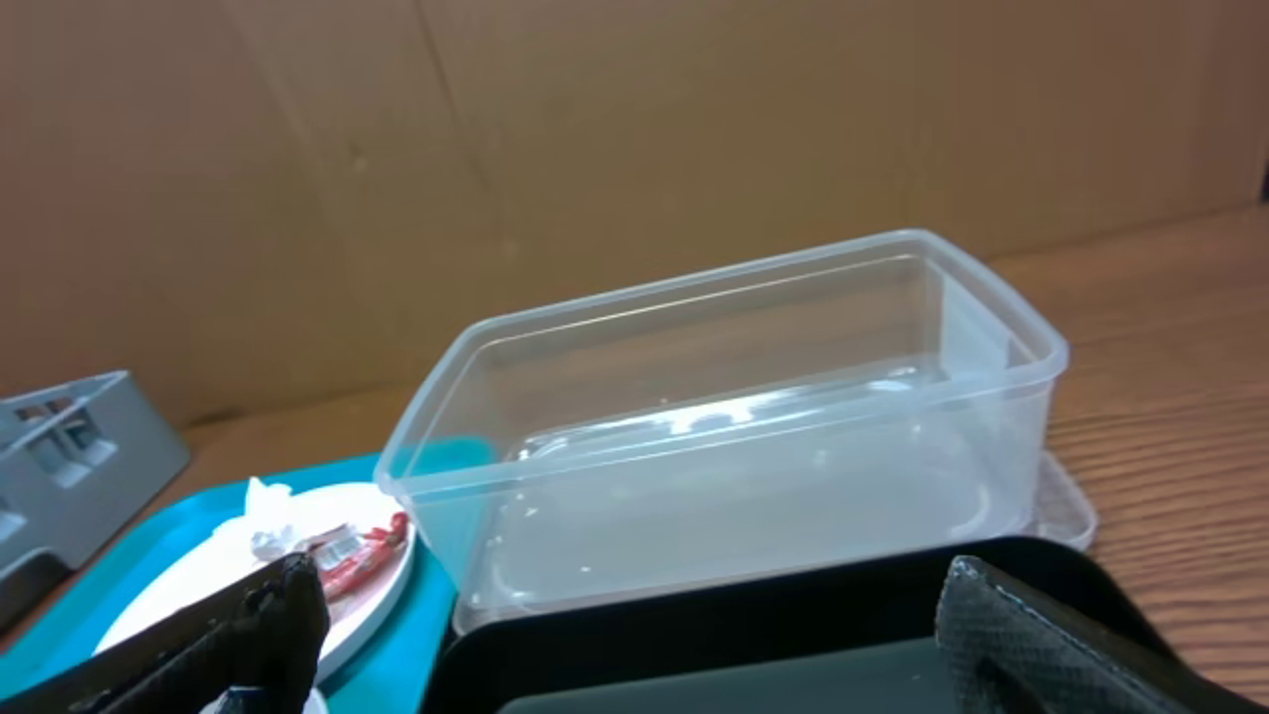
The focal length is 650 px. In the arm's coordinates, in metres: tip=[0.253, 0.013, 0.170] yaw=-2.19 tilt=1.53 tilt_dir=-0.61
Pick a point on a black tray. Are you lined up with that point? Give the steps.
Black tray: at (825, 631)
Where the gripper would land if it went straight down: below the picture
Error right in the picture ≈ 0.043 m
Error up in the picture ≈ 0.124 m
Picture right, in the arm's axes = (cos(yaw), sin(yaw)) = (cos(-2.19), sin(-2.19)) = (-0.580, -0.814)
Picture up, in the arm's axes = (-sin(yaw), cos(yaw)) = (0.814, -0.580)
Move = error right * picture right + error up * picture up = 0.043 * (-0.580, -0.814) + 0.124 * (0.814, -0.580) = (0.076, -0.107) m
New position = tip + move = (0.253, 0.013) + (0.076, -0.107) = (0.329, -0.094) m
Length of the move = sqrt(0.076^2 + (-0.107)^2) = 0.131 m
Lined up (within 0.02 m)? 0.131 >= 0.02, so no
